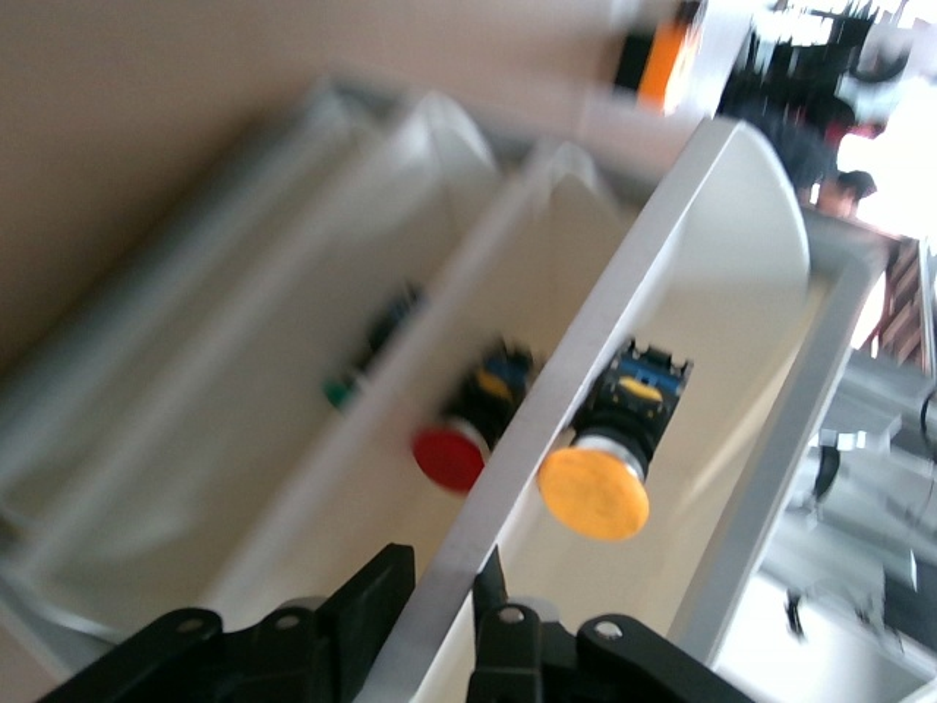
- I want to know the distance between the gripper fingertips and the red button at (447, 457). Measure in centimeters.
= 8.3
